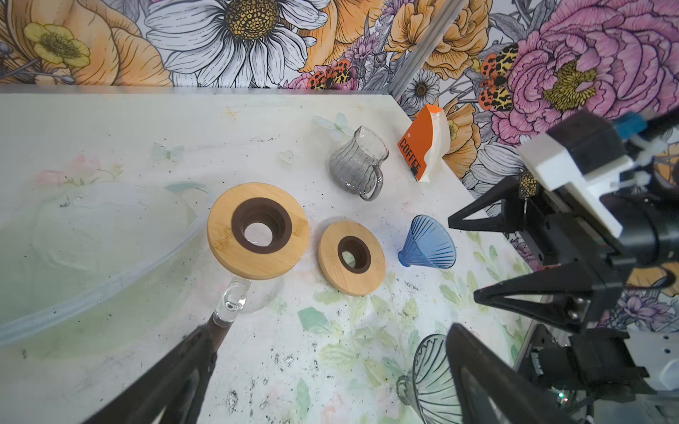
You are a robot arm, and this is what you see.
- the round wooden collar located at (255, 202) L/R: left
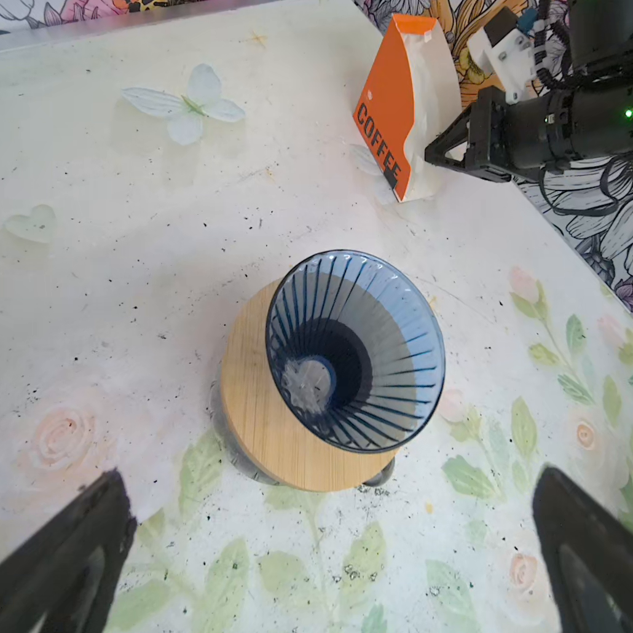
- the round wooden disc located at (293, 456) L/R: left
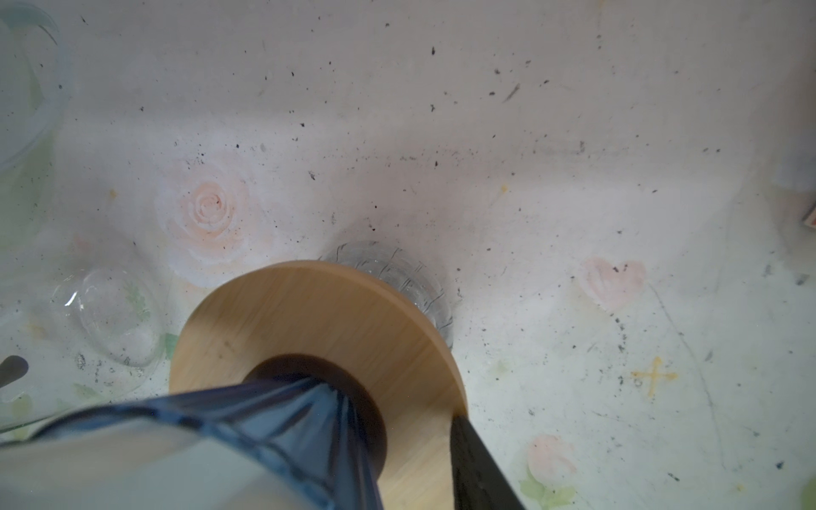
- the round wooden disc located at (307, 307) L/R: left
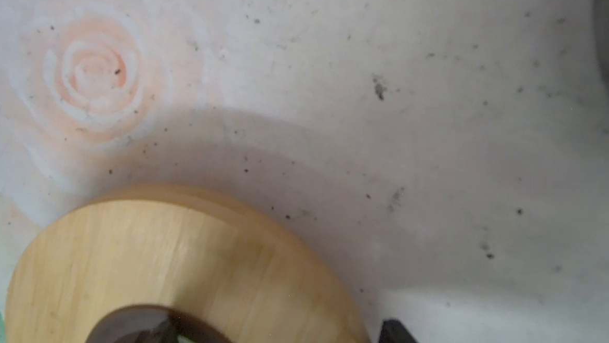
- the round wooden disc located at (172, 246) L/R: left
